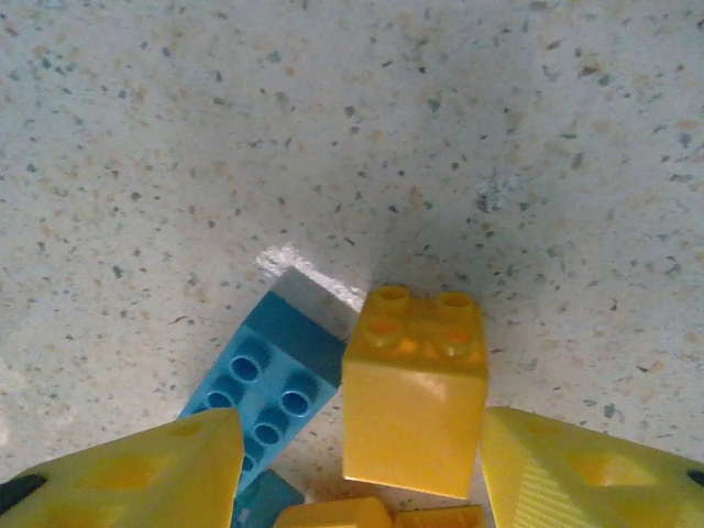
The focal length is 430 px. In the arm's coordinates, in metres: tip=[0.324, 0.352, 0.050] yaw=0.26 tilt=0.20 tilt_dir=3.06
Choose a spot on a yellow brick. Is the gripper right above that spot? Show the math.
Yellow brick: pixel (414, 363)
Spot straight below the gripper: (365, 407)
Gap right in the picture ≈ 0.010 m
Gap up in the picture ≈ 0.012 m
Picture right, in the arm's axes = (cos(yaw), sin(yaw)) = (cos(0.26), sin(0.26)) = (0.966, 0.257)
Picture up, in the arm's axes = (-sin(yaw), cos(yaw)) = (-0.257, 0.966)
Move = gap right × picture right + gap up × picture up = 0.010 × (0.966, 0.257) + 0.012 × (-0.257, 0.966) = (0.007, 0.014) m
New position = tip + move = (0.324, 0.352) + (0.007, 0.014) = (0.331, 0.366) m
Length of the move = √(0.007² + 0.014²) = 0.016 m
Lined up (within 0.02 m)? 0.016 < 0.02, so yes
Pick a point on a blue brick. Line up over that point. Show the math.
Blue brick: pixel (277, 369)
Spot straight below the gripper: (365, 407)
Gap right in the picture ≈ -0.026 m
Gap up in the picture ≈ -0.002 m
Picture right, in the arm's axes = (cos(yaw), sin(yaw)) = (cos(0.26), sin(0.26)) = (0.966, 0.257)
Picture up, in the arm's axes = (-sin(yaw), cos(yaw)) = (-0.257, 0.966)
Move = gap right × picture right + gap up × picture up = -0.026 × (0.966, 0.257) + (-0.002) × (-0.257, 0.966) = (-0.025, -0.009) m
New position = tip + move = (0.324, 0.352) + (-0.025, -0.009) = (0.299, 0.343) m
Length of the move = √((-0.025)² + (-0.009)²) = 0.027 m
Already lined up (within 0.02 m)? 0.027 ≥ 0.02, so no
